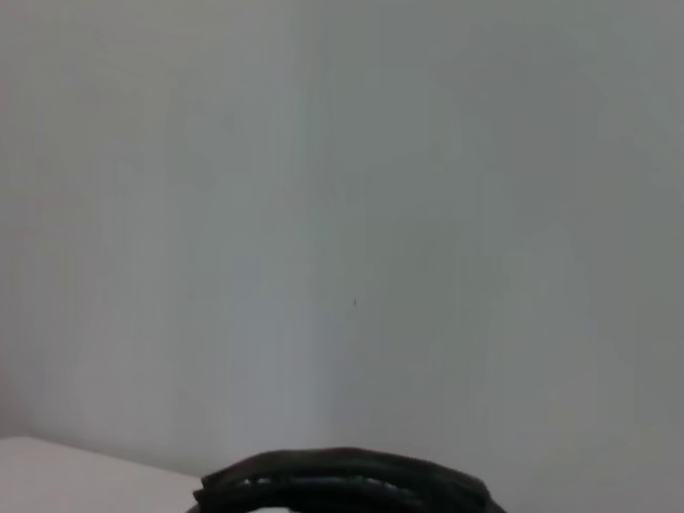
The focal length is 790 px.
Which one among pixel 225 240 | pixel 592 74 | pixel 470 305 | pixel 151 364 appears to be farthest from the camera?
pixel 151 364

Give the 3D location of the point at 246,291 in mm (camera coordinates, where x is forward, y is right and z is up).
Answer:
(620, -75, -28)

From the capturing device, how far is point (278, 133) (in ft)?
1.877

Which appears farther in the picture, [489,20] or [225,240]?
[225,240]

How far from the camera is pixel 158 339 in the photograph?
2.289 ft

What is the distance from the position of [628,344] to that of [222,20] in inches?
14.40

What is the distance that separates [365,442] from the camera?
56.5cm

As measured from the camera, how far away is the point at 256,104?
0.582 metres

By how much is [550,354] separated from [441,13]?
0.213 m

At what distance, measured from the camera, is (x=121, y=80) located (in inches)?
26.50

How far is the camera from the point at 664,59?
1.310ft

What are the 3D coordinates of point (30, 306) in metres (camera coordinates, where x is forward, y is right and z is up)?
(0.818, -0.315, -0.050)

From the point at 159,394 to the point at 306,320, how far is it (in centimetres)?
19.7

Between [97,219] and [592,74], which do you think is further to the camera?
[97,219]

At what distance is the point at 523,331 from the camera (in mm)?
473

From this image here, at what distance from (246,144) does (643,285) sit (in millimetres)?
306

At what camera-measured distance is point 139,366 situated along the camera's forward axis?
720 mm
